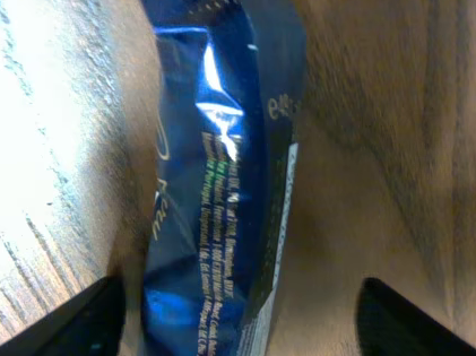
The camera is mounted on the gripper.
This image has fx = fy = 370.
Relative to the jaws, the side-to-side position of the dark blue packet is 0.002 m left.
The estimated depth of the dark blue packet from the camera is 0.060 m.
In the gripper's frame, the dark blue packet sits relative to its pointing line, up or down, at 0.069 m up.
